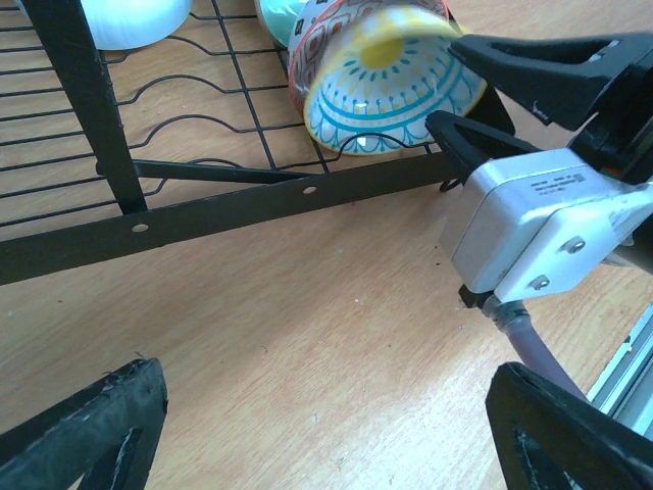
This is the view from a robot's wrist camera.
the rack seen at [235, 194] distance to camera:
8 inches
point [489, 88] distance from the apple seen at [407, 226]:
Apple not found
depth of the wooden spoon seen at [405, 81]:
Can't see any wooden spoon
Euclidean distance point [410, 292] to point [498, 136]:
5 inches
